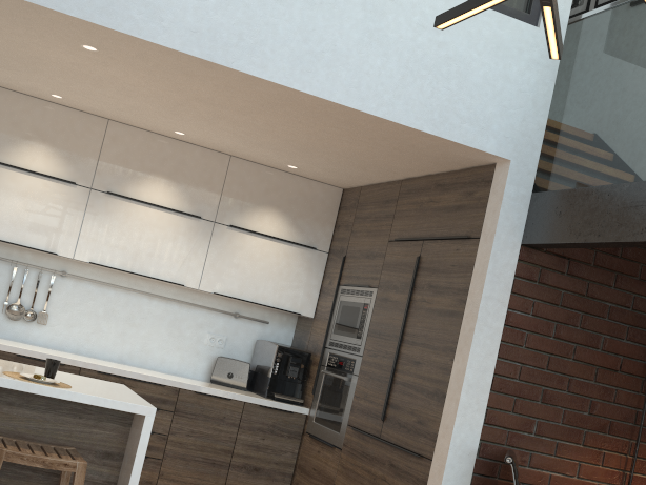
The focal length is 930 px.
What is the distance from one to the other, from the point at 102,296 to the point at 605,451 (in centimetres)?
336

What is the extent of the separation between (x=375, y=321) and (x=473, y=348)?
112cm

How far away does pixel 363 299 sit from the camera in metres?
5.91

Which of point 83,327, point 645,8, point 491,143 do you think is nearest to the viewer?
point 645,8

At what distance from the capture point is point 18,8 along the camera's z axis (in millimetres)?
3997

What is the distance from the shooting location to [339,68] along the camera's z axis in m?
4.40

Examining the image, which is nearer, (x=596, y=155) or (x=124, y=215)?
(x=596, y=155)

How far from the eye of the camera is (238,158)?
6.37 meters

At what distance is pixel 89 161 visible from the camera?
19.6ft

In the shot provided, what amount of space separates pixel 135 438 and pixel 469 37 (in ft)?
8.23

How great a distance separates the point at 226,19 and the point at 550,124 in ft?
5.86

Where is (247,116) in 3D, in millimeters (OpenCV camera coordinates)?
(-411, -688, 5074)

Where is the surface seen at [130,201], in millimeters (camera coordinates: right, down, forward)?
(-1265, -270, 6087)

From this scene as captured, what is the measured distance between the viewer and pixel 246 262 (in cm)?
638

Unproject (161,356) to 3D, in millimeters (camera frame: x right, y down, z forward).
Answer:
(-1130, 795, 6471)

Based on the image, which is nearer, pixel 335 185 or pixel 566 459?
pixel 566 459

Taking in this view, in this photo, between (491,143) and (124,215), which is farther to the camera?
(124,215)

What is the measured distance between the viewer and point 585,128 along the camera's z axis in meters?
4.59

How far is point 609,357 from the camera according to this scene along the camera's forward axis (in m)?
4.96

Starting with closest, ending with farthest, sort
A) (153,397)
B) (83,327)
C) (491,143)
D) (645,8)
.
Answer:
(645,8) → (491,143) → (153,397) → (83,327)

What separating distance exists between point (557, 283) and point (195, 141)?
2.58m

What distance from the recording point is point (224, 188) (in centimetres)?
633

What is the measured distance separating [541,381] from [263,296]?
225cm
